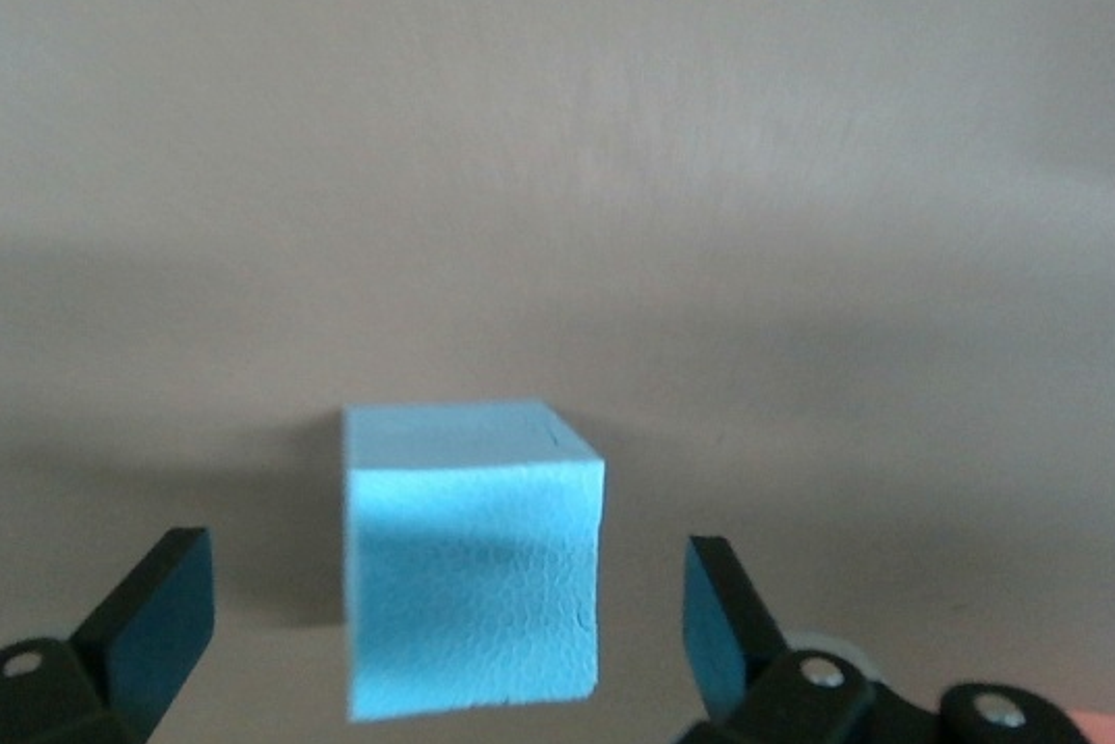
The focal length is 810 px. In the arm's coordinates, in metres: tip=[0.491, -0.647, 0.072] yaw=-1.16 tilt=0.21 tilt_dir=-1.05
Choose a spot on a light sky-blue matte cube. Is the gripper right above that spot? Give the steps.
Light sky-blue matte cube: at (474, 555)
Going straight down, the gripper lands at: (446, 572)
Error right in the image ≈ 0.006 m
Error up in the image ≈ 0.003 m
Image right, in the arm's axes = (cos(yaw), sin(yaw)) = (cos(-1.16), sin(-1.16)) = (0.399, -0.917)
Image up, in the arm's axes = (-sin(yaw), cos(yaw)) = (0.917, 0.399)
Move = error right × image right + error up × image up = 0.006 × (0.399, -0.917) + 0.003 × (0.917, 0.399) = (0.005, -0.004) m
Goal = tip + move = (0.491, -0.647) + (0.005, -0.004) = (0.496, -0.651) m
Length of the move = √(0.005² + (-0.004)²) = 0.006 m
Lined up (within 0.02 m)? 0.006 < 0.02, so yes
